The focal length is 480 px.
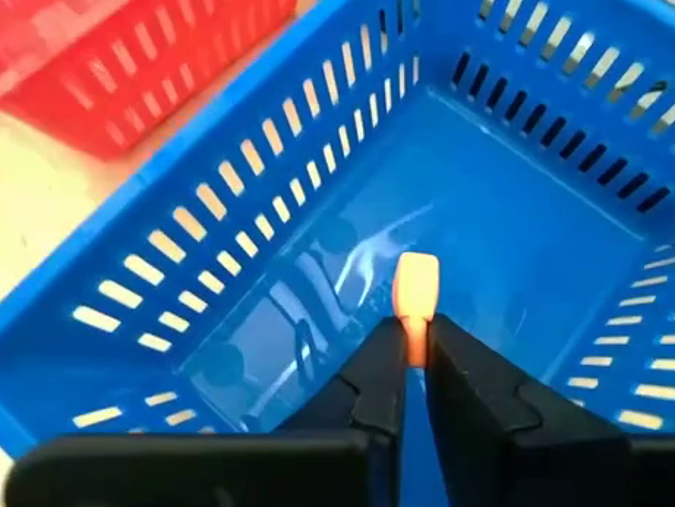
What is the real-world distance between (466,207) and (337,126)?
48 mm

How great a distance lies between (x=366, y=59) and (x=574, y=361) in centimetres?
10.2

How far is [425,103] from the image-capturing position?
15.8 cm

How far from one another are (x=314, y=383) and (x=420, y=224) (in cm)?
5.7

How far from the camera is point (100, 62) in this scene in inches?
4.63

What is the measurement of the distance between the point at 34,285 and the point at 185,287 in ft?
0.123

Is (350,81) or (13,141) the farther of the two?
(13,141)

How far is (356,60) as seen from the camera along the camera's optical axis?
122 millimetres

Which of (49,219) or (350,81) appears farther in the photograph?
(49,219)

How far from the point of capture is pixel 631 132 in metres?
0.124

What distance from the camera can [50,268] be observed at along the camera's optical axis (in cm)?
9.0

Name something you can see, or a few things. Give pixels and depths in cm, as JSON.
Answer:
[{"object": "blue bin", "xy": [100, 359], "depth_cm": 11.1}, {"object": "small orange-pink eraser", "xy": [416, 292], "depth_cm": 10.5}]

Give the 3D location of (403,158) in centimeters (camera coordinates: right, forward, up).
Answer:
(2.2, 15.3, 3.1)

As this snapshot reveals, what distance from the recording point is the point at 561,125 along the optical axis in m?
0.140

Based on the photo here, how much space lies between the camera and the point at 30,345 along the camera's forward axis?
3.65 inches

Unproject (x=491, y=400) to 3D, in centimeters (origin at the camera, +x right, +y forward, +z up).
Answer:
(2.2, 6.5, -2.1)

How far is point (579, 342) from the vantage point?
0.134m

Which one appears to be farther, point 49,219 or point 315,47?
point 49,219
